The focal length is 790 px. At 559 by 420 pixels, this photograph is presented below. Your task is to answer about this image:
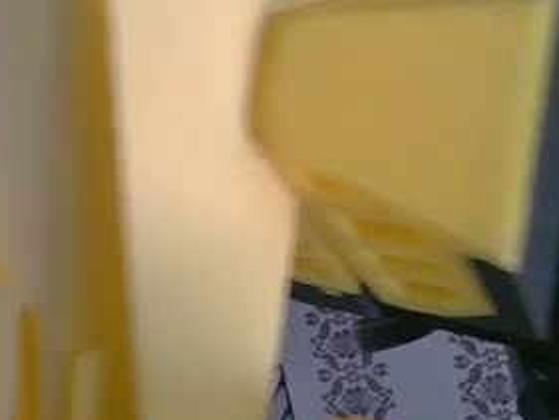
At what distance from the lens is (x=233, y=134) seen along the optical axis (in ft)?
0.243

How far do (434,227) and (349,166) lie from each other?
0.041 ft

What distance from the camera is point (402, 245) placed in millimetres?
96

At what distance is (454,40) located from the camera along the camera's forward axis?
0.079 m

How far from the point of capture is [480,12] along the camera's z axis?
3.12 inches

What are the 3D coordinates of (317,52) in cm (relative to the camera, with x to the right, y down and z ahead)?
(0.3, -1.5, 7.5)

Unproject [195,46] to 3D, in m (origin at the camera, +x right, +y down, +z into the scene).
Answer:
(-0.007, -0.014, 0.068)

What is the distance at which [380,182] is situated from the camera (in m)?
0.080

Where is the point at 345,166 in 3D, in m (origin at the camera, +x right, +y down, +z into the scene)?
(0.006, -0.004, 0.078)

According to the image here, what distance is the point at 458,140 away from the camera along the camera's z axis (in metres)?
0.081

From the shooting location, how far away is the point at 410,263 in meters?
0.104

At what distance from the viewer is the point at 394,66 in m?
0.078

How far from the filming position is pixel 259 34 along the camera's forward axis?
0.074m
